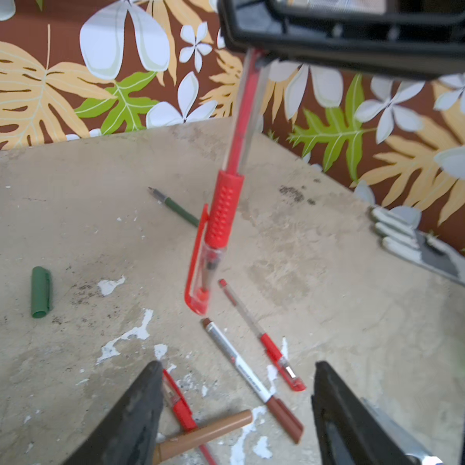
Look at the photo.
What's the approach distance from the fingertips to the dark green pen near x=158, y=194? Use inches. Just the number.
13.9

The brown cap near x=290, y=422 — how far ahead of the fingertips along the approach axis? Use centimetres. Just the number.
8.0

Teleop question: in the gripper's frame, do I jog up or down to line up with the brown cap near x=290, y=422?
down

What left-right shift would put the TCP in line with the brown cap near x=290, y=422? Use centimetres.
right: 4.9

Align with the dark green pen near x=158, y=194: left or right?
left

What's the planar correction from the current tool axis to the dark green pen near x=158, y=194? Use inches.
left: 5.2 and down: 2.3

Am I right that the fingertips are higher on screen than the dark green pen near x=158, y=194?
no

